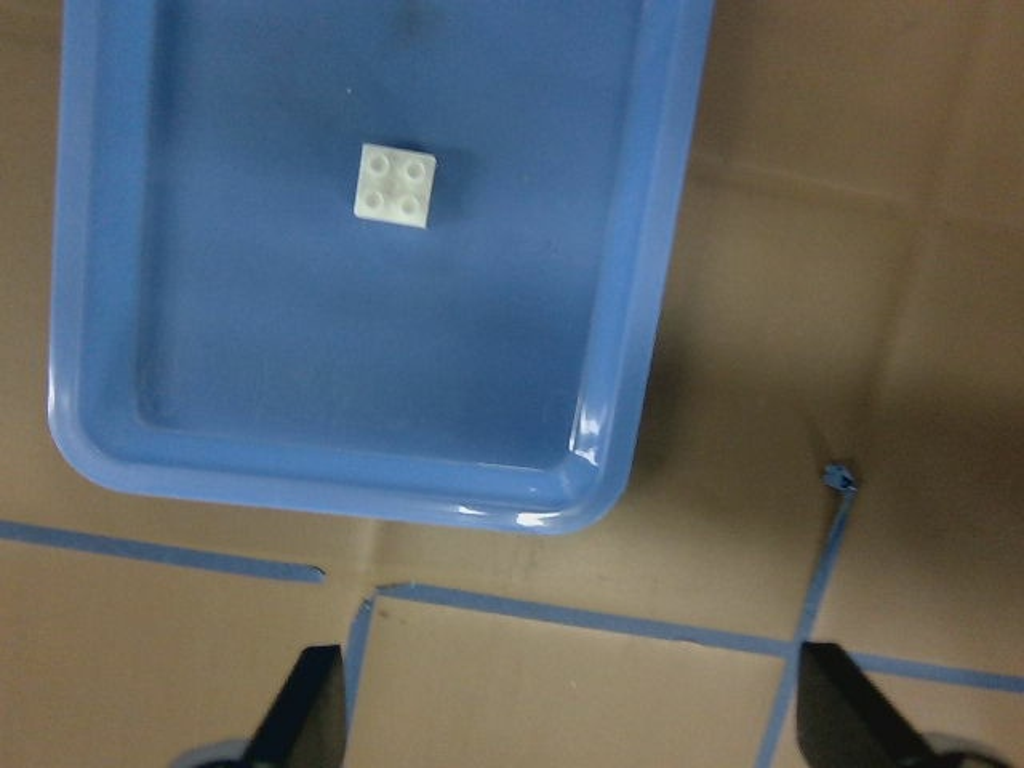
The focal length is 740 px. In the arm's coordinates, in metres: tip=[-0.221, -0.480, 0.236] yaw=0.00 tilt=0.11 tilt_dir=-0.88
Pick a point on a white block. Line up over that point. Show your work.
White block: pixel (396, 176)
Where the gripper would land: (508, 409)
Gap right in the image ~ -0.054 m
Gap up in the image ~ 0.118 m
Image right, in the arm's axes = (cos(yaw), sin(yaw)) = (cos(0.00), sin(0.00)) = (1.000, 0.000)
Image up, in the arm's axes = (-sin(yaw), cos(yaw)) = (0.000, 1.000)
Move = gap right * image right + gap up * image up = -0.054 * (1.000, 0.000) + 0.118 * (0.000, 1.000) = (-0.054, 0.118) m
Goal = tip + move = (-0.221, -0.480) + (-0.054, 0.118) = (-0.275, -0.362) m
Distance to move = sqrt((-0.054)**2 + 0.118**2) = 0.130 m
Lined up before the move (within 0.02 m)? 0.130 >= 0.02, so no
